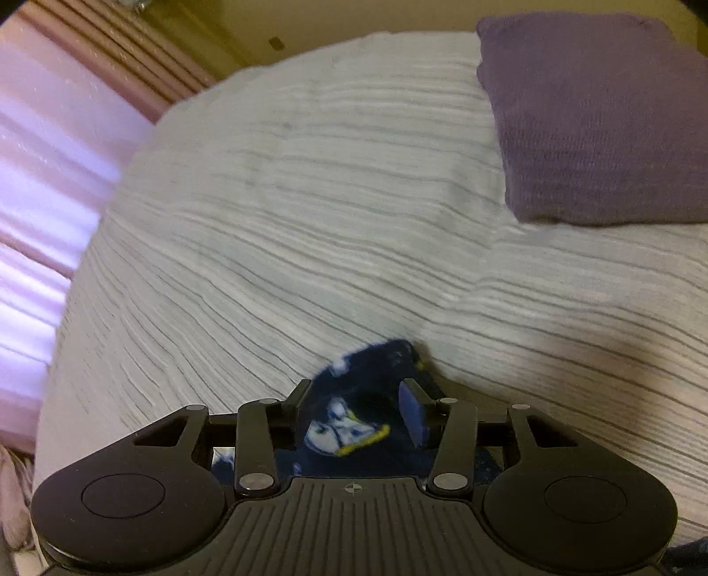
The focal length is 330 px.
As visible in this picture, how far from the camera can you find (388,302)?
0.22 m

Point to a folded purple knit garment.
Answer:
(598,115)

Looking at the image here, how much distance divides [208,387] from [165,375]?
87mm

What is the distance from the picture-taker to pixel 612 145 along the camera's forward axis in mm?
125

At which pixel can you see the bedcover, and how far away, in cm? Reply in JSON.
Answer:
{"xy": [310, 200], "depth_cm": 28.9}

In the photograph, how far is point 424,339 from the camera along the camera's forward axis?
0.20 meters

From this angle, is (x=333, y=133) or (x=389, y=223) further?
(x=333, y=133)

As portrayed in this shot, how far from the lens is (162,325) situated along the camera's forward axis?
0.35 meters

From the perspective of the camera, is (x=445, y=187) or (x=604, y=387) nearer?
(x=604, y=387)

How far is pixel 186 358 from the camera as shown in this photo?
31.1 cm

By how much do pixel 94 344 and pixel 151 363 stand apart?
0.27 metres

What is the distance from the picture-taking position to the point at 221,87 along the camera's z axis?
0.54 m

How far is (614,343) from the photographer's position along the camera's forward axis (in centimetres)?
14.2

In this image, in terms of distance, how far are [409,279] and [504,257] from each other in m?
0.07

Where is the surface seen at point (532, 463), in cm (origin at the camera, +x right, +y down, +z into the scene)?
(3.8, 3.4, 6.0)

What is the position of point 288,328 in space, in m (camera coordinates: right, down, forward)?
(-0.055, 0.015, 0.257)

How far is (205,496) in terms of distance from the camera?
0.05 meters

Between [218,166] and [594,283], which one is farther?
[218,166]

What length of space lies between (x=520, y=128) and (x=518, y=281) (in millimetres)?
95
